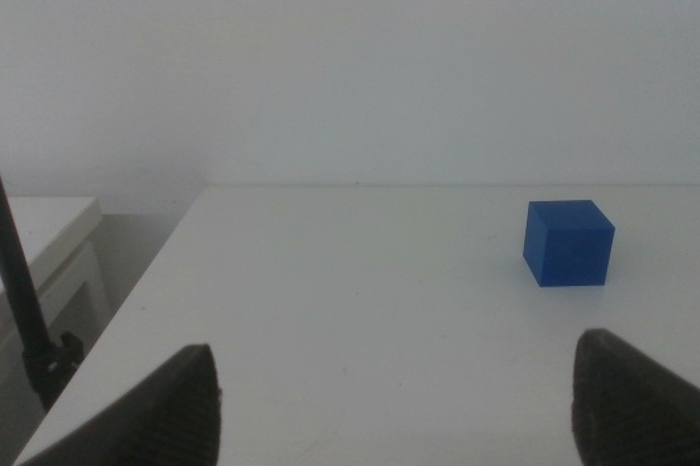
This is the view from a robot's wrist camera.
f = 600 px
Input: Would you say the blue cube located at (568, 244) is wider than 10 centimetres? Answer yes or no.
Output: No
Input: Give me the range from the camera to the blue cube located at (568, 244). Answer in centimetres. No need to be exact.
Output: 45 centimetres or so.
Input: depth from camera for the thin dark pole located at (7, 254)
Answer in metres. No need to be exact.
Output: It's about 0.43 metres away.
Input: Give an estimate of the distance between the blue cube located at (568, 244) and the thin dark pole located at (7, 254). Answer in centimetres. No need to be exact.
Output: Roughly 41 centimetres in a straight line.
